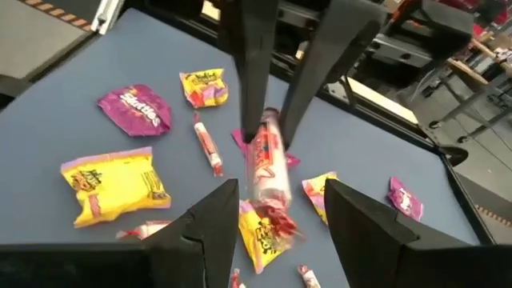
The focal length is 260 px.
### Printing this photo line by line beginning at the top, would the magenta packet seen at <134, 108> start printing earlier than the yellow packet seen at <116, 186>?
yes

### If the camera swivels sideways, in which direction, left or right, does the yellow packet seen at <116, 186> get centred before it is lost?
left

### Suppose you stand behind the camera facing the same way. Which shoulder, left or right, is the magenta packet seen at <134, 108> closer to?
left

